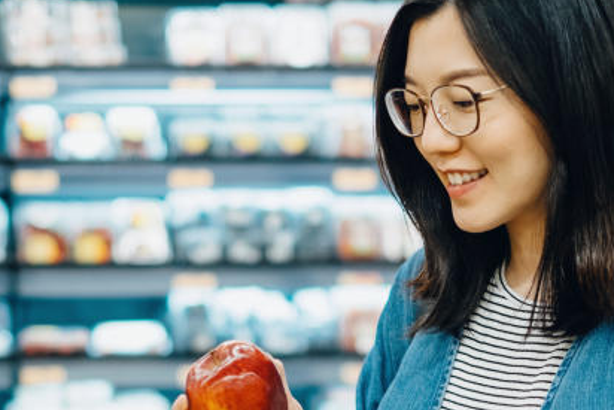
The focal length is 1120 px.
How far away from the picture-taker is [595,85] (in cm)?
120

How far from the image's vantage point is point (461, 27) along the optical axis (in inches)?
48.5

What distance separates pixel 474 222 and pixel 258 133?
2931 mm

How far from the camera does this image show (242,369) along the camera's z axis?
1347mm

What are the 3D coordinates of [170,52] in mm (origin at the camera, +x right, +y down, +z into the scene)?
(-496, -547, 4102)

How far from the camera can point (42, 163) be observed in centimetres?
386

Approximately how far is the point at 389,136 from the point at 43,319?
9.79 ft

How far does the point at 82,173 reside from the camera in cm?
392

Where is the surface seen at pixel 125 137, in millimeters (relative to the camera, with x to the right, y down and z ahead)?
(-659, -242, 4084)

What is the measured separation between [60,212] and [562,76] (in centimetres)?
316

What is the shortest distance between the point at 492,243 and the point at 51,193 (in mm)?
3069

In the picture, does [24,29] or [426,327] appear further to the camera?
[24,29]

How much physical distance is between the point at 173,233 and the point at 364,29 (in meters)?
1.02

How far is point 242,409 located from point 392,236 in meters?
2.90

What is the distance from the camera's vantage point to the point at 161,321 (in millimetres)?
4197

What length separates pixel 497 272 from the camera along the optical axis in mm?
1398

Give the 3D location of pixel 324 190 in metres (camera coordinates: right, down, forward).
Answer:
(0.06, -0.05, 4.27)

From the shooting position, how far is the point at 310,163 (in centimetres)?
397

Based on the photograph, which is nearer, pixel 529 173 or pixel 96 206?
pixel 529 173

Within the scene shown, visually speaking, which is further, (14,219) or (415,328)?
(14,219)

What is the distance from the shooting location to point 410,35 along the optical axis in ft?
4.44
